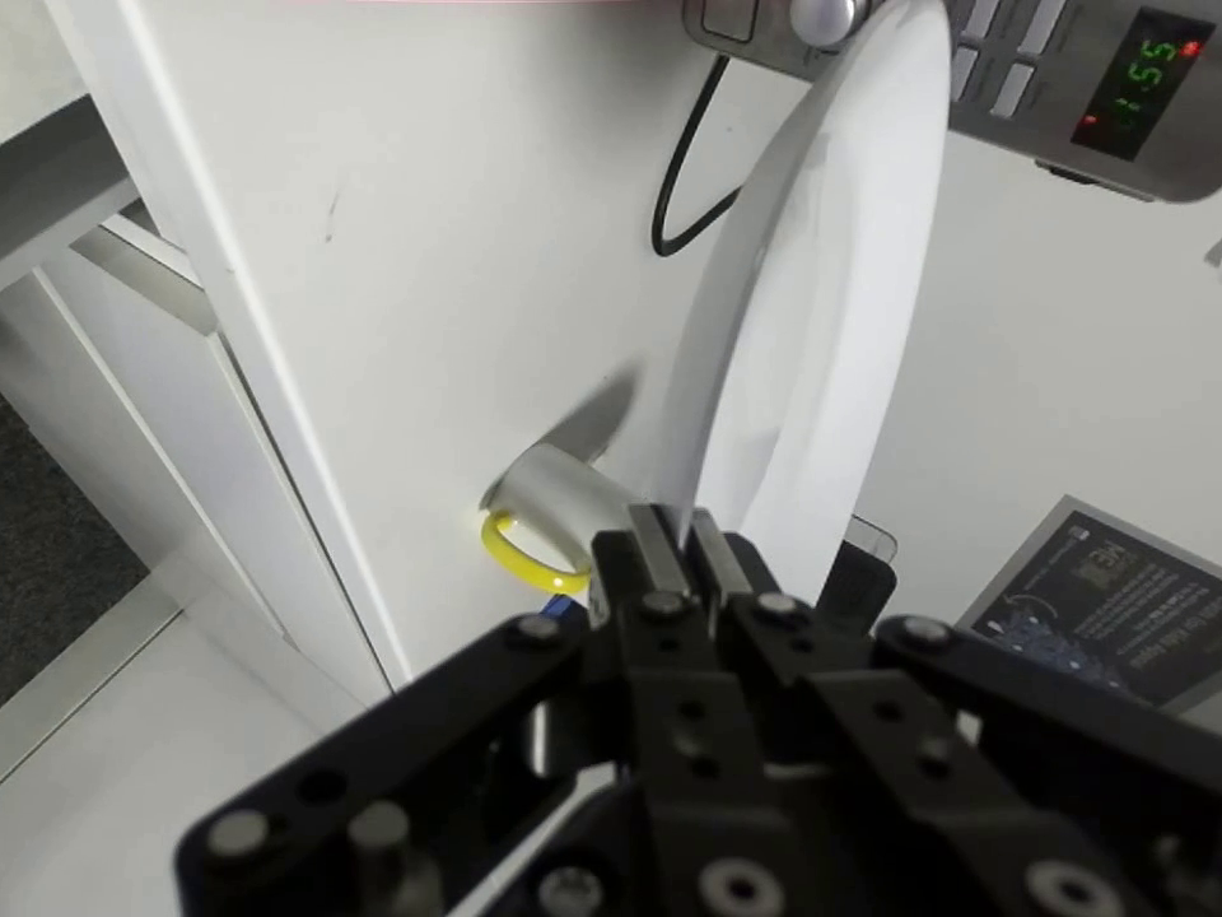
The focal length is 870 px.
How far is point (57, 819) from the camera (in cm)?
150.0
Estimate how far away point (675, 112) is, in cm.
50.7
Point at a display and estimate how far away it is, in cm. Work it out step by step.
Location: (1144, 83)
Endpoints: (1109, 65), (1172, 99)
Apparent size = sqrt((1172 - 1109)^2 + (99 - 65)^2) = 72 px
Real size ≈ 2.5 cm
Depth = focal length * real size / apparent size = 870 * 2.5 / 72 = 30.2 cm
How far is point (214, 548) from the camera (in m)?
0.82
